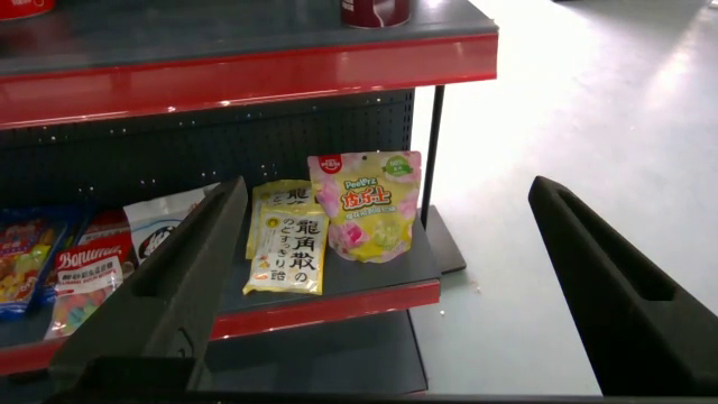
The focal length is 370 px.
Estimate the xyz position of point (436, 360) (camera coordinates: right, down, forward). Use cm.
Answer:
(22.3, 44.9, 105.4)

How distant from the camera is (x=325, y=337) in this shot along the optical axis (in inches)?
40.59

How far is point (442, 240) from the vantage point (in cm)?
132.7

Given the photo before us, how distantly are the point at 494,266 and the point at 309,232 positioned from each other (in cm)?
81.9

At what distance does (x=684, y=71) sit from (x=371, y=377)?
2519mm

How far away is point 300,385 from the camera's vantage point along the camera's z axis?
0.941 m

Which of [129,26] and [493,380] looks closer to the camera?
[129,26]

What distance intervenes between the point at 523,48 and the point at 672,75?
0.827 m

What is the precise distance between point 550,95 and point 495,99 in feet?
1.006

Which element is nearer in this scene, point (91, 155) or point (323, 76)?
point (323, 76)

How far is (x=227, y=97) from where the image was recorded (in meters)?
0.316

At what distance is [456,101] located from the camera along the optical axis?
1930 mm

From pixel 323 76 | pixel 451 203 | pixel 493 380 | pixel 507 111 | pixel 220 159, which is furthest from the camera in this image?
pixel 507 111

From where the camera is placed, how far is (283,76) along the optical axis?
0.319m

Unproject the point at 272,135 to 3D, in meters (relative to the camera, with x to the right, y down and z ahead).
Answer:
(-0.173, -0.137, 0.735)

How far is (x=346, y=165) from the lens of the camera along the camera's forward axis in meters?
0.571

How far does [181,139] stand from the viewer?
0.705 m

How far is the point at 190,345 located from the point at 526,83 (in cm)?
229.1

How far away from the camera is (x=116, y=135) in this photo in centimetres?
67.4

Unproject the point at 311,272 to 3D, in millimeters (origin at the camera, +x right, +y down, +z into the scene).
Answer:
(-82, 118, 635)

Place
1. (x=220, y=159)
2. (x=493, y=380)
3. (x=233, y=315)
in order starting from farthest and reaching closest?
1. (x=493, y=380)
2. (x=220, y=159)
3. (x=233, y=315)

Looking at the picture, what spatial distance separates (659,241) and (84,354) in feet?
5.697

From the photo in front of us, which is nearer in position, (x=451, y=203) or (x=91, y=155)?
(x=91, y=155)
